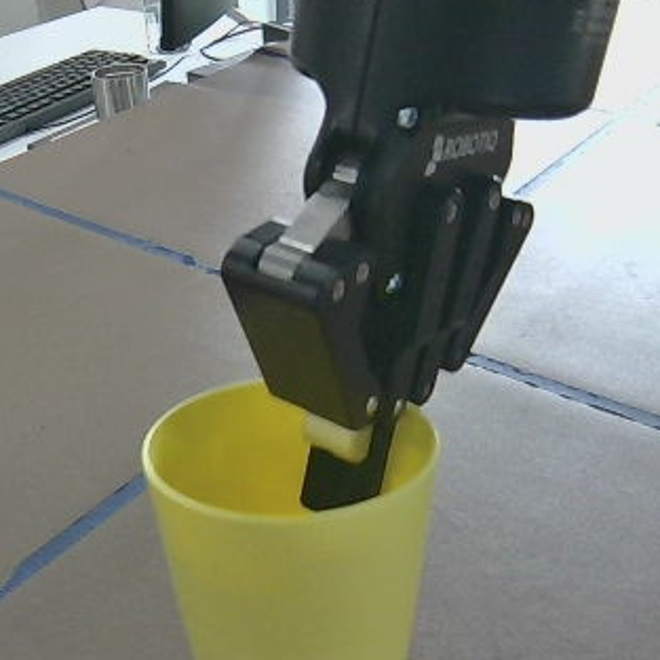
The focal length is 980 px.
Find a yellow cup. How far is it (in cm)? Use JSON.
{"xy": [298, 602], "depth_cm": 24.3}
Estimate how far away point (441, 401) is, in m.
0.503
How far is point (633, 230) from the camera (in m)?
0.648
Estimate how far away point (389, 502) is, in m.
0.238
